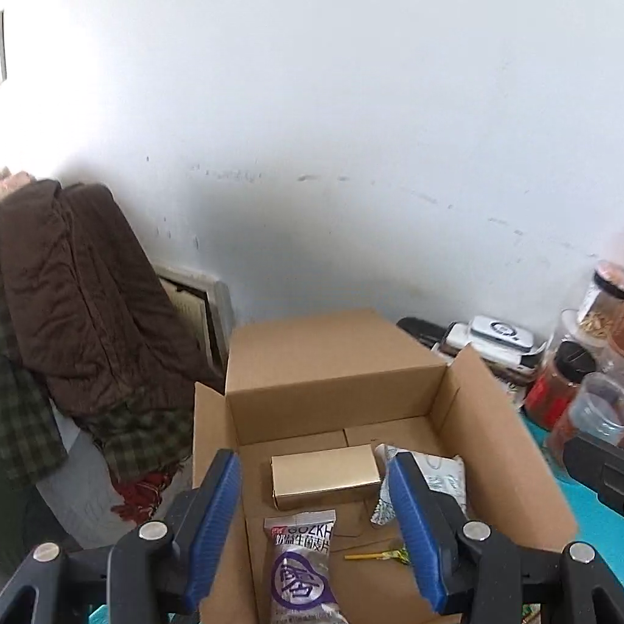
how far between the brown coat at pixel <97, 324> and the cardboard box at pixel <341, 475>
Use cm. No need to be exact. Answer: Roughly 55 cm.
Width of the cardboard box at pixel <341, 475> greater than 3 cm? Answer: Yes.
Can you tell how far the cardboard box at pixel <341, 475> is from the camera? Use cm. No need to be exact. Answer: Roughly 34 cm.
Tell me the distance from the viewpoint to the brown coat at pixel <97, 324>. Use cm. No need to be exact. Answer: Roughly 63 cm.
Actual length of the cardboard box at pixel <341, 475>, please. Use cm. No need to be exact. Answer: Roughly 10 cm.
